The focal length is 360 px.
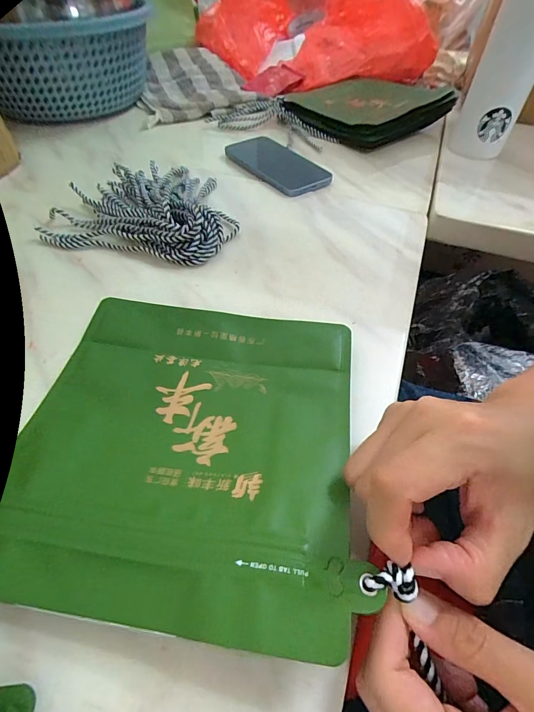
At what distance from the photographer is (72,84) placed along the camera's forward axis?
0.484 meters

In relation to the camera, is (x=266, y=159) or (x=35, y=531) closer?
(x=35, y=531)

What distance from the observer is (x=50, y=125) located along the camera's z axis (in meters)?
0.519

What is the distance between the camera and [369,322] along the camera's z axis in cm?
29.1

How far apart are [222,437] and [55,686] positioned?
129mm

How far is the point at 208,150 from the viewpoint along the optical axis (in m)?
0.497

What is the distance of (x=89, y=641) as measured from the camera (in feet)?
0.538

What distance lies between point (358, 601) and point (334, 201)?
384 millimetres

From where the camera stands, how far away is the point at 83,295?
30.1 cm

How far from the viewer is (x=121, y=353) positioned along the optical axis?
0.860ft

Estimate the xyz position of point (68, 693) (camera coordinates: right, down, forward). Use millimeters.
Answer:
(-85, 144, 152)

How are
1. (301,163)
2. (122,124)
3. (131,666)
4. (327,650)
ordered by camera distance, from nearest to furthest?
1. (327,650)
2. (131,666)
3. (301,163)
4. (122,124)

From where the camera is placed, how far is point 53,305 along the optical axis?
30.0 centimetres

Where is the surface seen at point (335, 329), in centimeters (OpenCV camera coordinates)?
(5.1, -2.0, 26.8)

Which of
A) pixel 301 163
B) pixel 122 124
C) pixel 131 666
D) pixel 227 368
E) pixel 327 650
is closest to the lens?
pixel 327 650

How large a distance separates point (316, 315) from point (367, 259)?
0.319ft

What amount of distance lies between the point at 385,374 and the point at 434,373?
0.336 m

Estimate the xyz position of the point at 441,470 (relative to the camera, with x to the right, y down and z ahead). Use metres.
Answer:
(0.069, 0.045, 0.142)

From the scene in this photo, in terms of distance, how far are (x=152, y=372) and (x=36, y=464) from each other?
86 millimetres

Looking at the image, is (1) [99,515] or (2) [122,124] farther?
(2) [122,124]

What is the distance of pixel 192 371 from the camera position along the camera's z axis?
0.831 ft

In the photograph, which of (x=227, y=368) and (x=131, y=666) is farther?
(x=227, y=368)

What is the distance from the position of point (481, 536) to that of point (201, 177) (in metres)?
0.441
